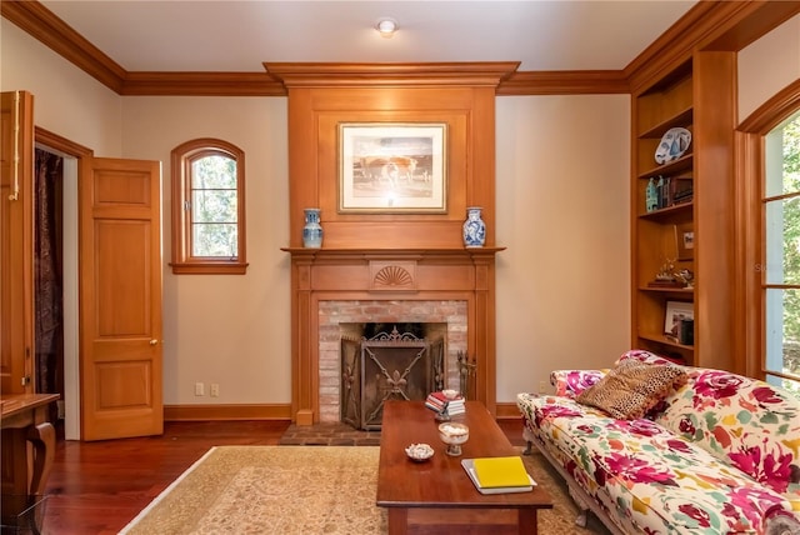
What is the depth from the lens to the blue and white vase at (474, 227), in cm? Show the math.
Opposite edges: (474, 206), (474, 248)
Actual span across the line of sight ≈ 35.4 cm
Apparent span = 248 - 206 = 42 px
Focal length ≈ 420 px
Distance from the camera = focal length * actual span / apparent span = 420 * 35.4 / 42 = 354.0 cm
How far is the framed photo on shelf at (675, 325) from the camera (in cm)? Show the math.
Opposite edges: (679, 301), (679, 342)
Actual span across the line of sight ≈ 34.9 cm
Apparent span = 342 - 301 = 41 px
Distance from the camera = focal length * actual span / apparent span = 420 * 34.9 / 41 = 357.5 cm
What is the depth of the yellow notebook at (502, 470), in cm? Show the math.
Opposite edges: (475, 473), (526, 471)
Actual span across the line of sight ≈ 22.0 cm
Apparent span = sqrt((526 - 475)^2 + (473 - 471)^2) = 51 px
Distance from the camera = focal length * actual span / apparent span = 420 * 22.0 / 51 = 181.2 cm
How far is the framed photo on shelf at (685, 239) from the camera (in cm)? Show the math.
Opposite edges: (682, 223), (688, 260)
Actual span across the line of sight ≈ 31.4 cm
Apparent span = sqrt((688 - 682)^2 + (260 - 223)^2) = 37 px
Distance from the camera = focal length * actual span / apparent span = 420 * 31.4 / 37 = 356.4 cm
